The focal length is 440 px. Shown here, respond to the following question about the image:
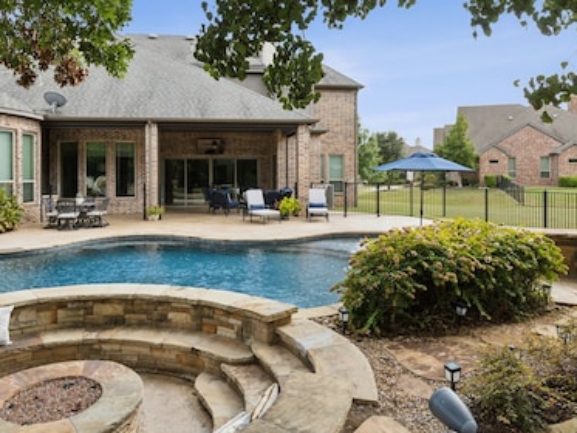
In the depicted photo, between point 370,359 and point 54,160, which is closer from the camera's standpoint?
point 370,359

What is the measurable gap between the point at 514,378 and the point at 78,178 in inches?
612

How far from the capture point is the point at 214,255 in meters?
10.3

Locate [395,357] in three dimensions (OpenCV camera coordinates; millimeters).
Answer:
(939, 1262, 4186)

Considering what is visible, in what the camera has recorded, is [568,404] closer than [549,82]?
No

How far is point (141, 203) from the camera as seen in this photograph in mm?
16073

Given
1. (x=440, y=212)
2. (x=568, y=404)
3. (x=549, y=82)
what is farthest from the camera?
(x=440, y=212)

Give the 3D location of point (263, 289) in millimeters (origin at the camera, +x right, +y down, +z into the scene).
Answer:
(-475, 1275, 7852)

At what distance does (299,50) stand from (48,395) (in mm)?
3335

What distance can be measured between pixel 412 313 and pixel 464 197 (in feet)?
76.8

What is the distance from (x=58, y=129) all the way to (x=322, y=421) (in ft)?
50.8

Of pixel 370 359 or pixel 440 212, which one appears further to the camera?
pixel 440 212

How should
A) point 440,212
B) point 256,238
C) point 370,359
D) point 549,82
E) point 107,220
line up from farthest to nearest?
1. point 440,212
2. point 107,220
3. point 256,238
4. point 370,359
5. point 549,82

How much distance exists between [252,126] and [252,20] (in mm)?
12661

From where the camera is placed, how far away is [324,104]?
1967 centimetres

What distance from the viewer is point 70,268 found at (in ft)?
29.0

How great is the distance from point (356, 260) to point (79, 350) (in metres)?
3.23

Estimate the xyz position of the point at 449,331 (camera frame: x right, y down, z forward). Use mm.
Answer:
(1653, 1184, 4880)

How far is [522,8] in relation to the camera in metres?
2.79

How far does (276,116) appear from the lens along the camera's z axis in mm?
15038

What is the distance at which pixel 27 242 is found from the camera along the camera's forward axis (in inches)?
399

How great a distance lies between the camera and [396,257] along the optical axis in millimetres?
4726

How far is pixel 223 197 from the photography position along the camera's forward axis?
1605 cm
